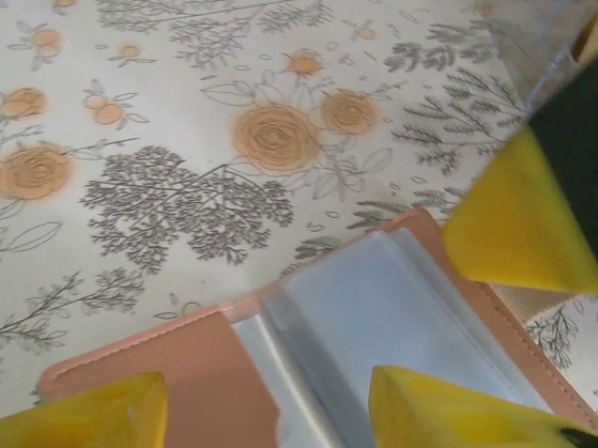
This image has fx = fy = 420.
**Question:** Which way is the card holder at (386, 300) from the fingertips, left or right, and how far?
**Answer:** About 47 mm right, I think.

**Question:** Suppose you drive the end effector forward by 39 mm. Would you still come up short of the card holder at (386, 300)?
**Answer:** yes

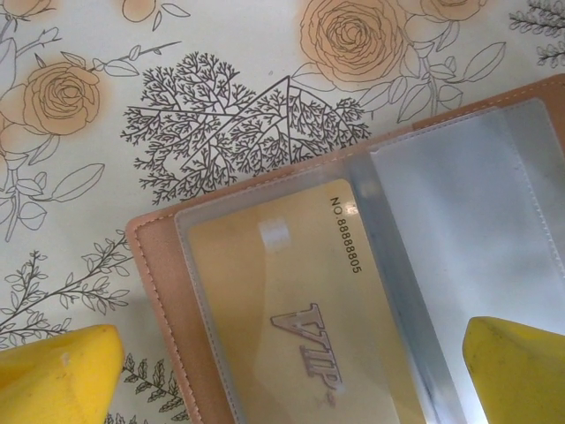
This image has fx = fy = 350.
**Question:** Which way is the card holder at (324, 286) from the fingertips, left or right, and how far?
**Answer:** About 11 mm right, I think.

